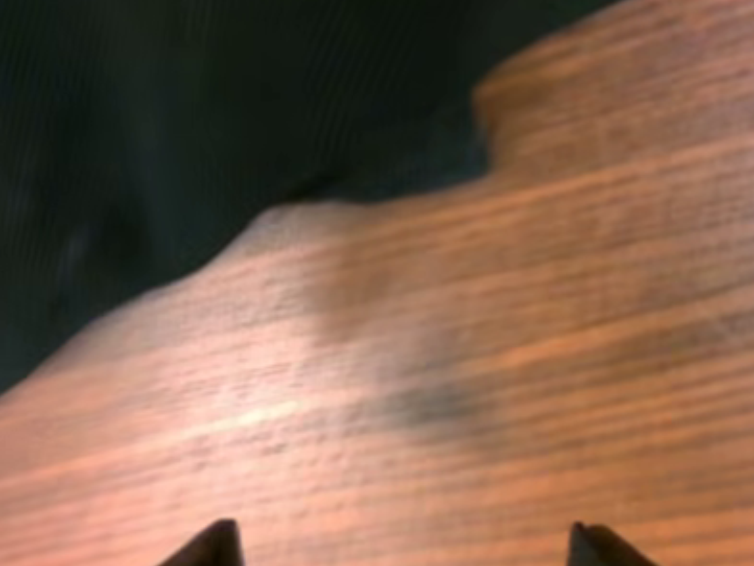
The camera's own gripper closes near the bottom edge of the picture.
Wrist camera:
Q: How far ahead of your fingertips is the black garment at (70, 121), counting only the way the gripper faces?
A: 0.024 m
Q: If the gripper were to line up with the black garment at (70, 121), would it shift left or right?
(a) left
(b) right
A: (a) left
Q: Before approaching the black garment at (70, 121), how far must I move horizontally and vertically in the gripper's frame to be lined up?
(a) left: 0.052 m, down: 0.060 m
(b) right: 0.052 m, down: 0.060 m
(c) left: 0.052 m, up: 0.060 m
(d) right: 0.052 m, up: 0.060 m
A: (c) left: 0.052 m, up: 0.060 m
